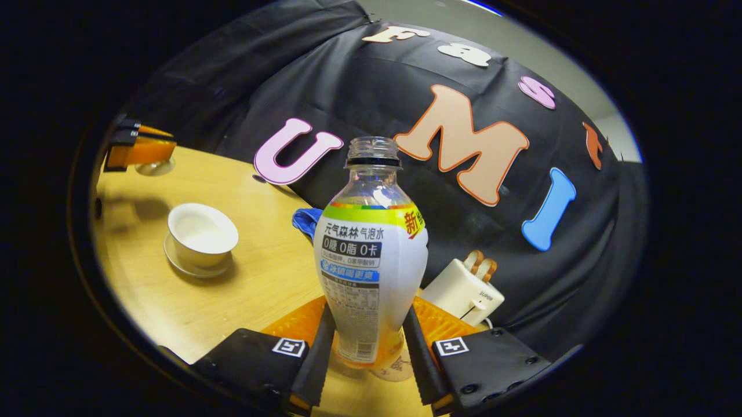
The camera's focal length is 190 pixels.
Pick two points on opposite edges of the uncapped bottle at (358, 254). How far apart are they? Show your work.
True span ≈ 5.3 cm
Opposite edges: (317, 261), (427, 244)
Span in the image = √((427 − 317)² + (261 − 244)²) = 111 px
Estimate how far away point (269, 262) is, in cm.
26.1
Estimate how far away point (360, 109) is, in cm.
63.7
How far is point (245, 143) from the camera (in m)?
0.684
